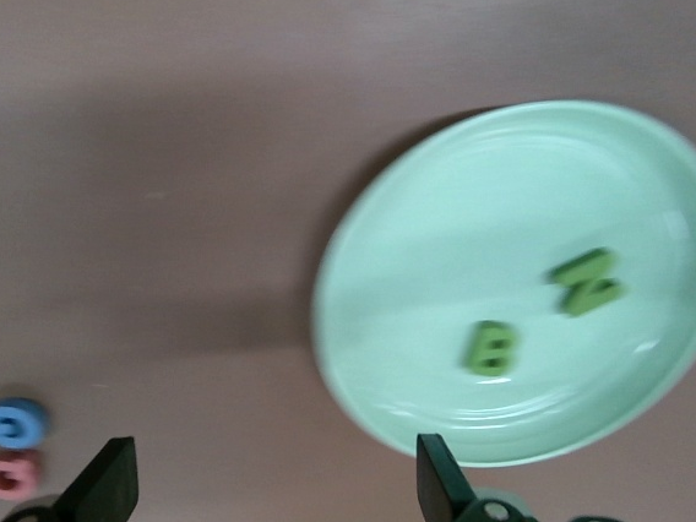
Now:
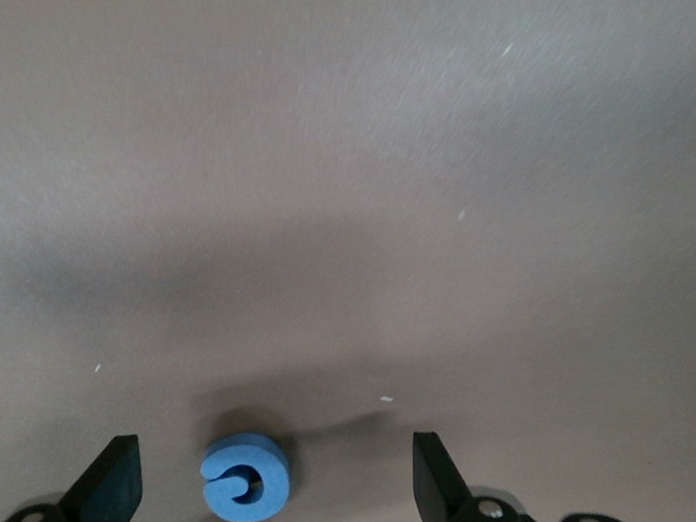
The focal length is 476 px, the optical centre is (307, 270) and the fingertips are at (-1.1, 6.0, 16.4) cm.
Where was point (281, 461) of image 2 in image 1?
[32, 417]
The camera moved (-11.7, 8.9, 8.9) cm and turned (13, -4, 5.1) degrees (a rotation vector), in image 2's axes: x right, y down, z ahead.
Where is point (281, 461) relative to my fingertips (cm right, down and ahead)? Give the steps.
Match in image 1: (32, 417)
Lens distortion: small
With the camera's turn undone = (32, 417) rotated by (-13, 4, -5.1) degrees = (68, 563)
Disparity in x = 68 - 281 = -213 px
Pixels from centre = 68 - 307 = -239 px
Depth = (focal length * move right - pixels from centre * move ahead) / disparity = (476 * (-11.7) - (-239) * 8.9) / (-213) = (-5569.2 - (-2127.1)) / (-213) = -3442.1 / (-213) = 16.2 cm
Right of the camera = (x - centre x) * depth / focal length = (281 - 307) * 16.2 / 476 = -0.9 cm
Down from the camera = (y - centre y) * depth / focal length = (461 - 270) * 16.2 / 476 = 6.5 cm
Offset = (right, down, depth) - fingertips = (-0.9, 6.5, 16.2) - (-1.1, 6.0, 16.4) = (0.2, 0.5, -0.2) cm
Would the fingertips close on that exact spot? yes
